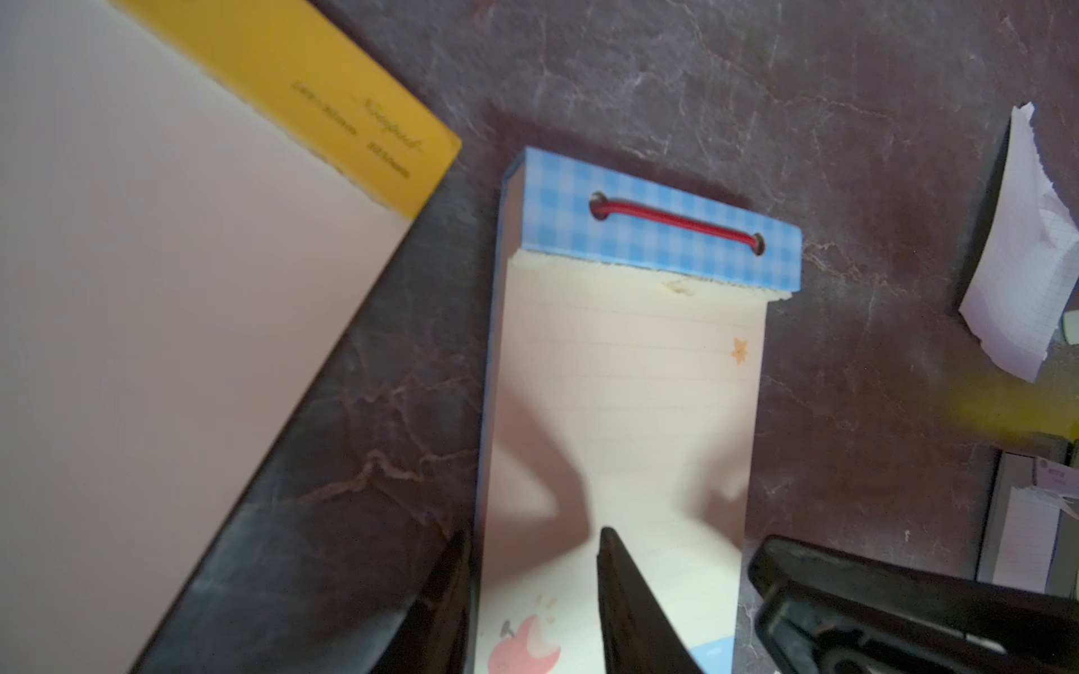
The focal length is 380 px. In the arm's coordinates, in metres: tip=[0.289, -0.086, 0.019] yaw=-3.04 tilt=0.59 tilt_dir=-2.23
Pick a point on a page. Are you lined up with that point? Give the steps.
Page: at (627, 354)
Going straight down, the gripper lands at: (535, 548)
Offset right in the picture ≈ 0.027 m
Offset up in the picture ≈ 0.045 m
Picture right, in the arm's axes = (cos(yaw), sin(yaw)) = (cos(-3.04), sin(-3.04)) = (-0.995, -0.101)
Picture up, in the arm's axes = (-sin(yaw), cos(yaw)) = (0.101, -0.995)
Move = offset right × picture right + offset up × picture up = 0.027 × (-0.995, -0.101) + 0.045 × (0.101, -0.995) = (-0.022, -0.048) m
New position = tip + move = (0.289, -0.086) + (-0.022, -0.048) = (0.267, -0.134) m
Length of the move = √((-0.022)² + (-0.048)²) = 0.053 m
Lined up (within 0.02 m)? 0.053 ≥ 0.02, so no
